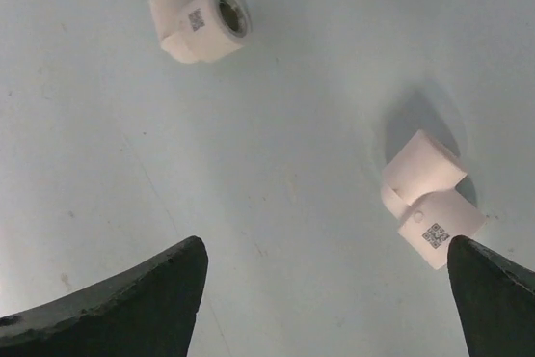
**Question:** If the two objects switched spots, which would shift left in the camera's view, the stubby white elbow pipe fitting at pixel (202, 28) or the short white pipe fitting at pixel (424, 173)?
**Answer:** the short white pipe fitting

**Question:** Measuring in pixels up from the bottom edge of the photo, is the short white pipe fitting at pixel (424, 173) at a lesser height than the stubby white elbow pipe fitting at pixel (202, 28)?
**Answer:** yes

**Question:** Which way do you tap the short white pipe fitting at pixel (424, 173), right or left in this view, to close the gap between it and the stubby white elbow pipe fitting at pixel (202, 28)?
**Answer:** left

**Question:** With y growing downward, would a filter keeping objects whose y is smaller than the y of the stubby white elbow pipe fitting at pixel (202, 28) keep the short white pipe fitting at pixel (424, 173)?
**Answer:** no

